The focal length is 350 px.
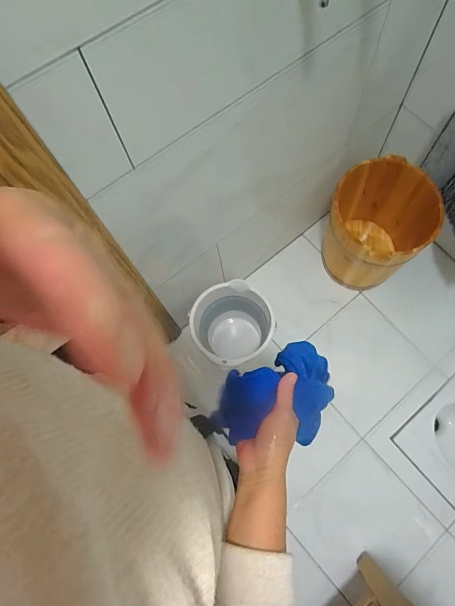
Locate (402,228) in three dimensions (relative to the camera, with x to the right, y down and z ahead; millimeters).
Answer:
(676, -272, 1305)

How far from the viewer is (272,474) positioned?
34.2cm

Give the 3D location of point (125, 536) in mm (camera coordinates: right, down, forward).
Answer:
(-55, 129, 184)

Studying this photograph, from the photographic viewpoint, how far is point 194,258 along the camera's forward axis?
1.030 metres

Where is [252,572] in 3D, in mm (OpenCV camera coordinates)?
(24, 247, 291)

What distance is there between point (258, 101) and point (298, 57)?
0.111 m

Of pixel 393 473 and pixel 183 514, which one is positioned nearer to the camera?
pixel 183 514

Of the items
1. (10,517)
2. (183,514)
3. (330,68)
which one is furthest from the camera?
(330,68)

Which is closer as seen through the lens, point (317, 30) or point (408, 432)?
point (317, 30)

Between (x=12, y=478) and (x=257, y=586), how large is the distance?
23.6 centimetres

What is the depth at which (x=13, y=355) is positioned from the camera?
0.257 meters

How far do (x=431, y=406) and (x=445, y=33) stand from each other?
48.01 inches

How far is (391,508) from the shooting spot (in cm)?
112.6

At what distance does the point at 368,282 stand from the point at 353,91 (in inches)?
24.85

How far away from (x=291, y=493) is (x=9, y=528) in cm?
122.3

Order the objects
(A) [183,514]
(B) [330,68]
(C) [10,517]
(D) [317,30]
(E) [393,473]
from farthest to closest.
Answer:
(E) [393,473]
(B) [330,68]
(D) [317,30]
(A) [183,514]
(C) [10,517]

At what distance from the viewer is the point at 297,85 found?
767 millimetres

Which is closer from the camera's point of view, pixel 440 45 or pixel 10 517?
pixel 10 517

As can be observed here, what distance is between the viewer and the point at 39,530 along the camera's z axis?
16.4 cm

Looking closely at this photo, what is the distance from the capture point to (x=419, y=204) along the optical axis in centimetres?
119.7

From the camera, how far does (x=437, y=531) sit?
107.0 centimetres

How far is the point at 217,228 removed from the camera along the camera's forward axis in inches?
38.76

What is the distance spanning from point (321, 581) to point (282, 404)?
1.123 m
